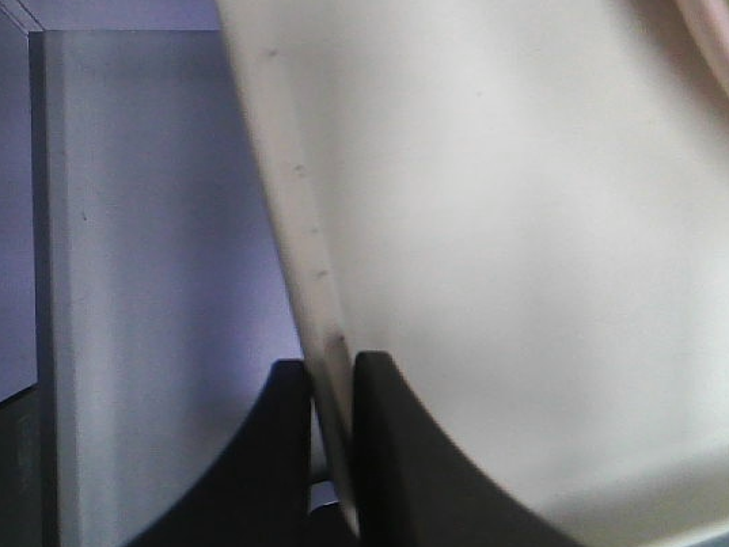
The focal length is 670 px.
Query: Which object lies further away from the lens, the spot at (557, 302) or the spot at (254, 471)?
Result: the spot at (557, 302)
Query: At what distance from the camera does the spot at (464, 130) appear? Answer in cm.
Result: around 14.0 centimeters
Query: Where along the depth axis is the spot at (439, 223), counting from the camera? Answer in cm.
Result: around 13.9 centimeters
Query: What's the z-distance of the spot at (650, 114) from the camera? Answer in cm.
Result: around 15.1 centimeters
